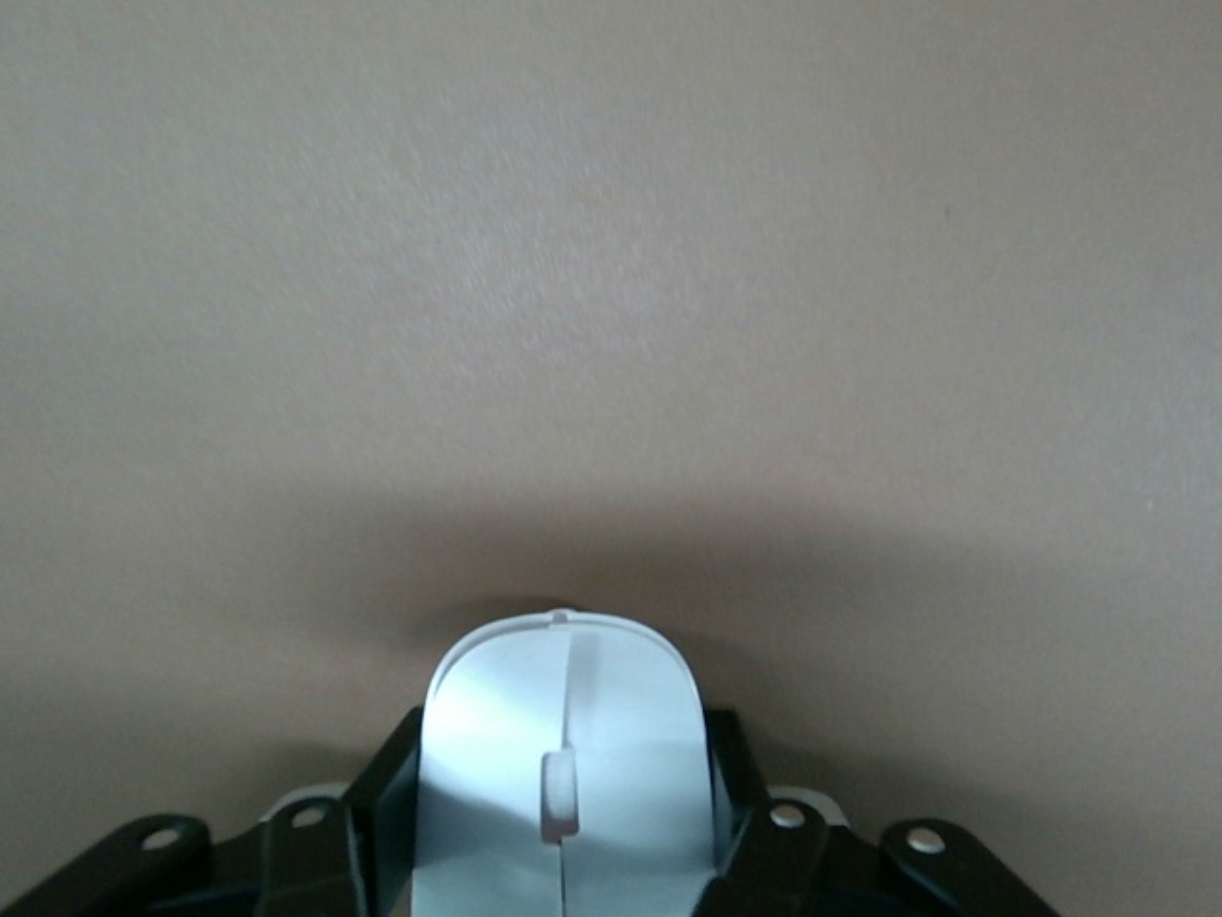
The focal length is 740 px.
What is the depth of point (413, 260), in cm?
14.9
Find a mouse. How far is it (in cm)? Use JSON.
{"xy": [566, 772], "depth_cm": 12.8}
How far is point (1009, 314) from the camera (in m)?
0.15
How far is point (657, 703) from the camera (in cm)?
13.2
